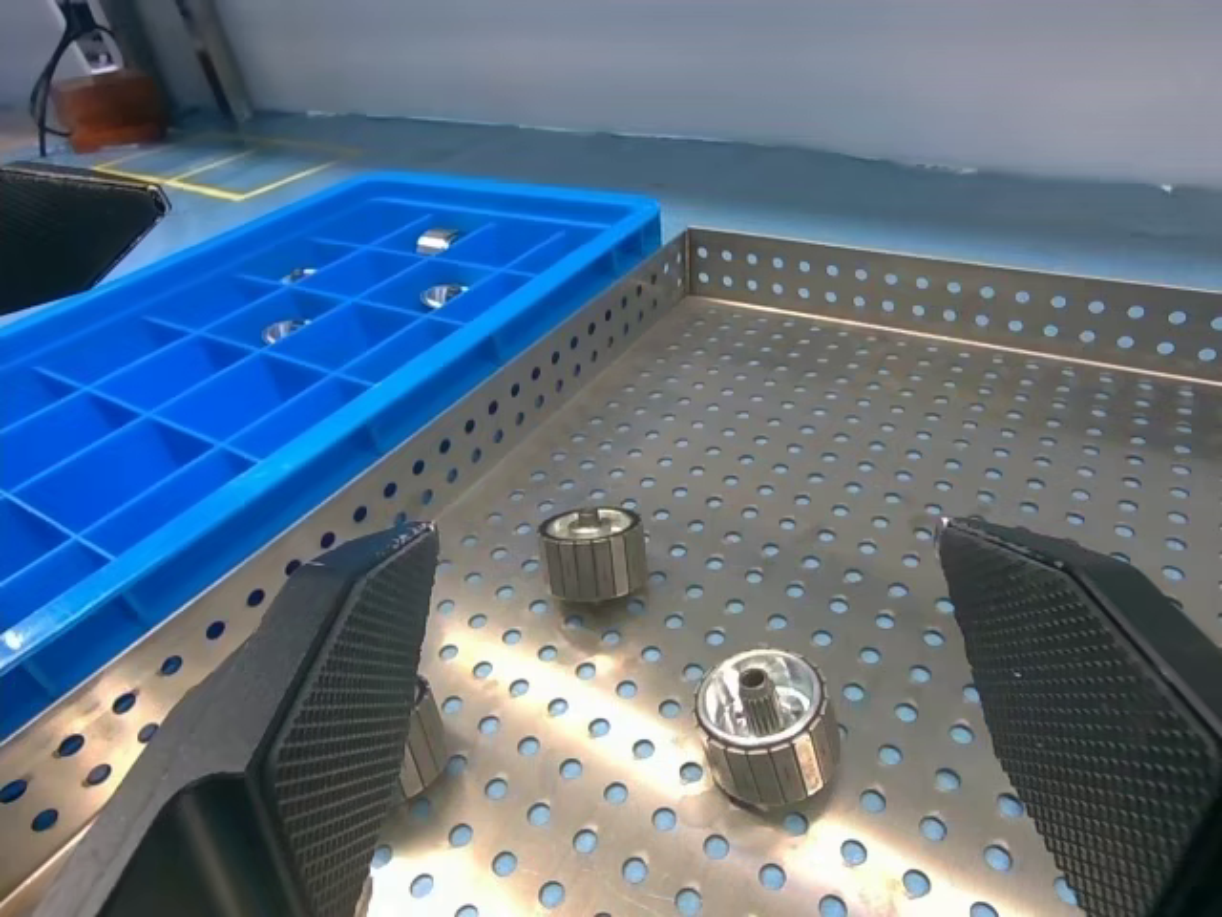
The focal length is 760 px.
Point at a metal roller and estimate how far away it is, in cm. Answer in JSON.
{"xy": [596, 543], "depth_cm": 25.5}
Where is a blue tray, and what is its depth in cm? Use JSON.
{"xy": [167, 438], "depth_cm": 32.9}
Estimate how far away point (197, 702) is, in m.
0.06
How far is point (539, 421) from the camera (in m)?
0.36
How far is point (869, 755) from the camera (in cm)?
21.6
